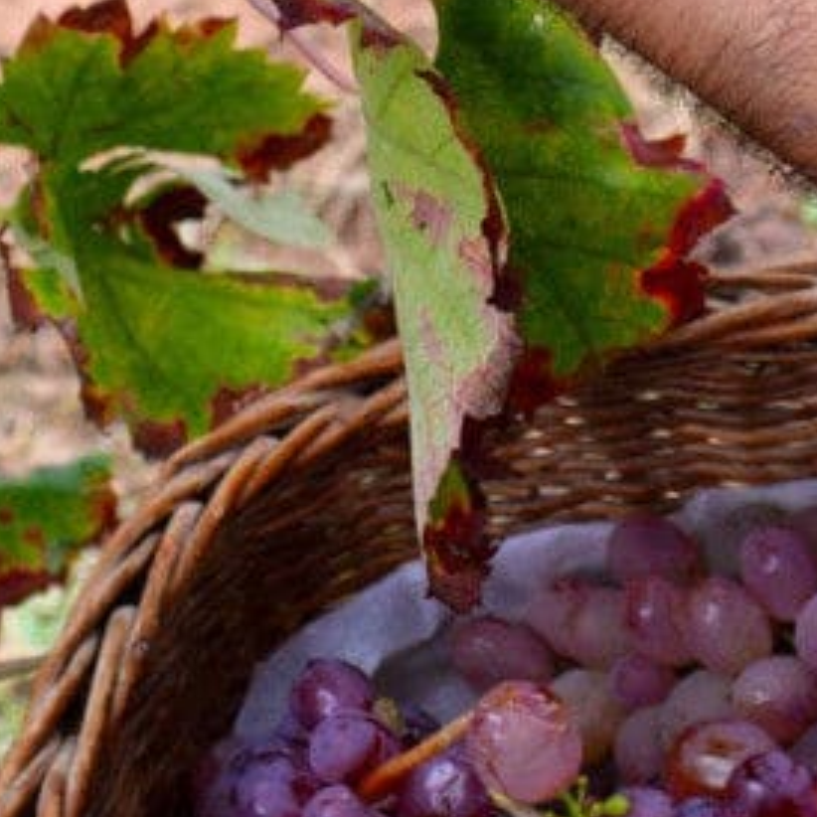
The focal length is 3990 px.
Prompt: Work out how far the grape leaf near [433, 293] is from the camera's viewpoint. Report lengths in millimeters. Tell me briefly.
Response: The grape leaf near [433, 293] is at a depth of 537 mm.

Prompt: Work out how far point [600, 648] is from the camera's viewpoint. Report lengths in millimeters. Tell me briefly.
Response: Point [600, 648] is at a depth of 690 mm.

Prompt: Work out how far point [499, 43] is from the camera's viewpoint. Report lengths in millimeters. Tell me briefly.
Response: Point [499, 43] is at a depth of 634 mm.

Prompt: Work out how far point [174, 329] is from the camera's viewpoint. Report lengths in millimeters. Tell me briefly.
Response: Point [174, 329] is at a depth of 704 mm.

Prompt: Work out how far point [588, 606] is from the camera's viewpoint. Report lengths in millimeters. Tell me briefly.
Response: Point [588, 606] is at a depth of 691 mm.

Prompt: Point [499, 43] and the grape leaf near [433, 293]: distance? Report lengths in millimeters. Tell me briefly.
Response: distance from point [499, 43] to the grape leaf near [433, 293] is roughly 102 mm

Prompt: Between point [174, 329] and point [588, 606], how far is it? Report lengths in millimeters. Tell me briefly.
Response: Point [588, 606] and point [174, 329] sit about 88 mm from each other.

